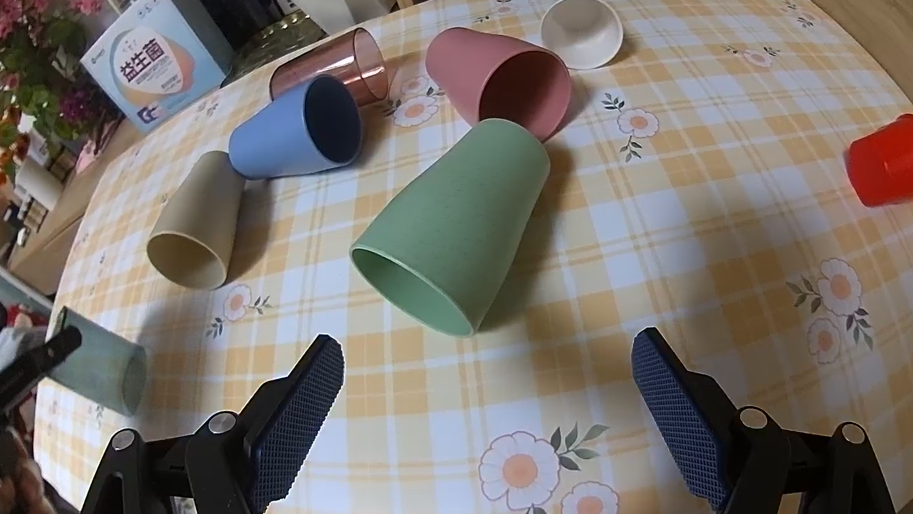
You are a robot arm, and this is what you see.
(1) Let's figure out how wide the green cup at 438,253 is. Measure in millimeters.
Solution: 60 mm
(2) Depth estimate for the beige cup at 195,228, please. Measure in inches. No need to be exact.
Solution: 9 in
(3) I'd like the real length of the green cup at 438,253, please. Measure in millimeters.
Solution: 120 mm
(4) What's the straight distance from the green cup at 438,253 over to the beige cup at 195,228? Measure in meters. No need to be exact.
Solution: 0.20 m
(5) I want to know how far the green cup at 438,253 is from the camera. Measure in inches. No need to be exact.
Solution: 6 in
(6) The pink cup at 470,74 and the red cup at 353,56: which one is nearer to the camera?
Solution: the pink cup
